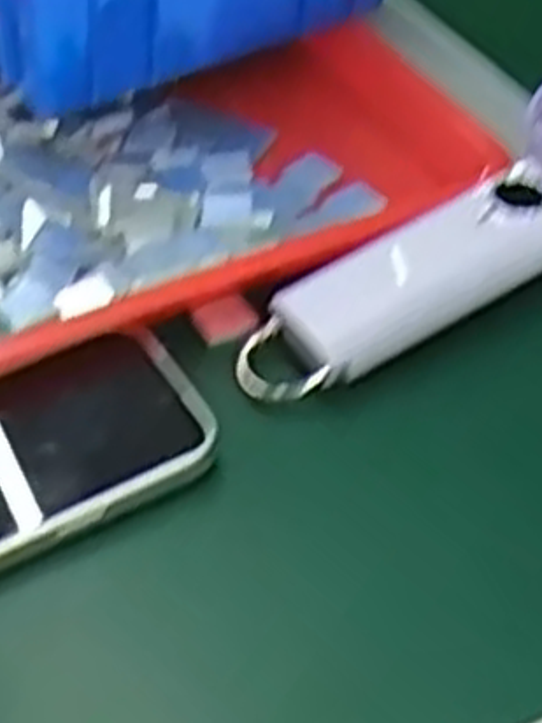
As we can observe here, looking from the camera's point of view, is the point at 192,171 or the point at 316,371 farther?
the point at 192,171

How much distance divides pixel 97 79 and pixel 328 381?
168 millimetres

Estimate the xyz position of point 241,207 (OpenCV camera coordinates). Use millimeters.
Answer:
(-12, -63, 501)

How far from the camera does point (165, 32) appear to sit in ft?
1.67

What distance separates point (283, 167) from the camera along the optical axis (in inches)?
21.18

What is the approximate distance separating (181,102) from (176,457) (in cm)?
21.4

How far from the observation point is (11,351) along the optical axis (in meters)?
0.43

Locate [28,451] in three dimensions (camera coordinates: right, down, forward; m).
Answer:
(-0.080, 0.030, 0.410)

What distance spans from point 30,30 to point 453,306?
0.20m

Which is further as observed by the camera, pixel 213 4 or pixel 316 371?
pixel 213 4

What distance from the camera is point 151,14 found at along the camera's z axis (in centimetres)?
49.9

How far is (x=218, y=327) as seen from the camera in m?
0.47

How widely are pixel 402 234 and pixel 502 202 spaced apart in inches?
1.51

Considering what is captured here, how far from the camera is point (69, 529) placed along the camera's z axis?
15.67 inches

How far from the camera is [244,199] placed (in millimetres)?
503

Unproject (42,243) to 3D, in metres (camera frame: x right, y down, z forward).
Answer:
(-0.089, -0.046, 0.479)

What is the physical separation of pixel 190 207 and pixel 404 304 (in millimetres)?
104

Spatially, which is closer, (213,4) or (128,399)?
(128,399)

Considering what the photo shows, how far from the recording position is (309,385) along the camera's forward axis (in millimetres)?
439

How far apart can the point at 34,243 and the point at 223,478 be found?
0.421 ft

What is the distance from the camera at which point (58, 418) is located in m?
0.42
